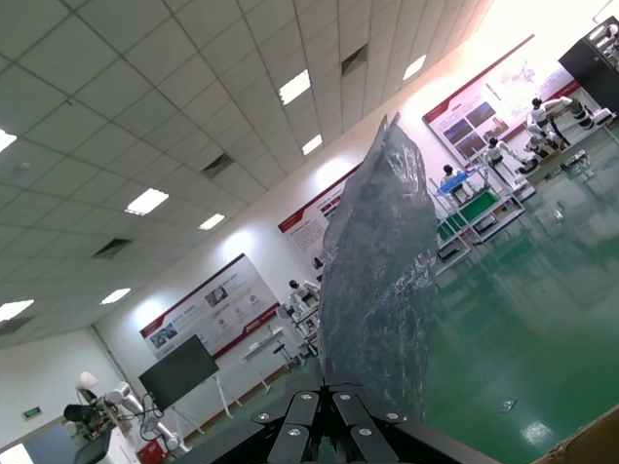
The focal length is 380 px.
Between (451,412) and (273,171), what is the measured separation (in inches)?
240.18

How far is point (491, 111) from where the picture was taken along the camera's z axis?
755.2 cm

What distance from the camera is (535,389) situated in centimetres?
218.7

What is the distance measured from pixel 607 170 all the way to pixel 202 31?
17.400ft

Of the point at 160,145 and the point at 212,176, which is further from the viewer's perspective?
the point at 212,176

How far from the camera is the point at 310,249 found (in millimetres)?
8145

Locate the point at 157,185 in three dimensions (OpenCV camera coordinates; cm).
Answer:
(-223.4, -68.0, 558.7)

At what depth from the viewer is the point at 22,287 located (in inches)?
221.30

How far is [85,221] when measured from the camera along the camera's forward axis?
5206 millimetres

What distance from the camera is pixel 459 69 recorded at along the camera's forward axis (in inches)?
309.45

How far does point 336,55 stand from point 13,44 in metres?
3.945

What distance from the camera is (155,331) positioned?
8.236 m

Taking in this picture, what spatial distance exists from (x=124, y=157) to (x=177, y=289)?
4.503m

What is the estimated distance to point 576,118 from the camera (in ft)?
13.505

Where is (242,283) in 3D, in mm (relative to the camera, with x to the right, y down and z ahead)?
(-1439, 1093, 8185)

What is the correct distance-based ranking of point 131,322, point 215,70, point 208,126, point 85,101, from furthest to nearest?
point 131,322 → point 208,126 → point 215,70 → point 85,101

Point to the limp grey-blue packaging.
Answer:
(377, 282)

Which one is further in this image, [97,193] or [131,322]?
[131,322]
